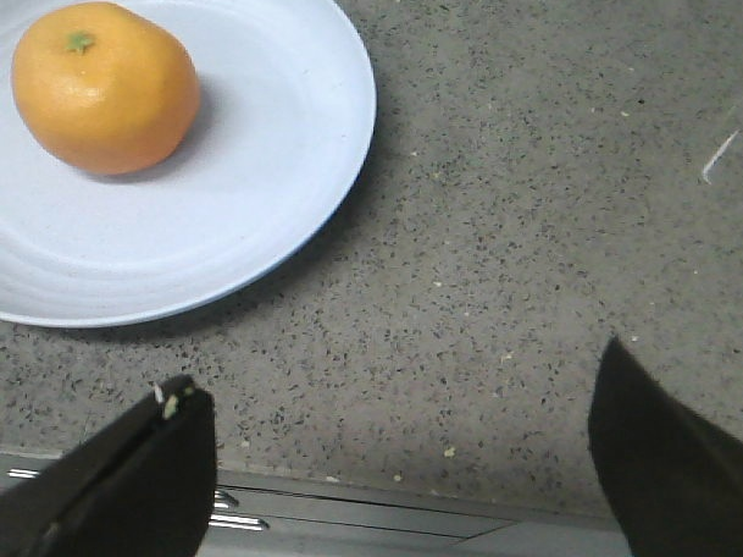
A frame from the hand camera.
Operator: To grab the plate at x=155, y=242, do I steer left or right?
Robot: Left.
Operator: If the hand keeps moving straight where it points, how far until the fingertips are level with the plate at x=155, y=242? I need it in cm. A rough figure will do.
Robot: 16 centimetres.
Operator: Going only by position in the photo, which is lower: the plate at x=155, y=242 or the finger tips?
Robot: The finger tips.
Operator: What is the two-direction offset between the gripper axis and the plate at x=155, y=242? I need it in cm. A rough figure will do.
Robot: 11 centimetres to the left and 2 centimetres down.
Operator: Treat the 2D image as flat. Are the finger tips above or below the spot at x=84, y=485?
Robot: Above.
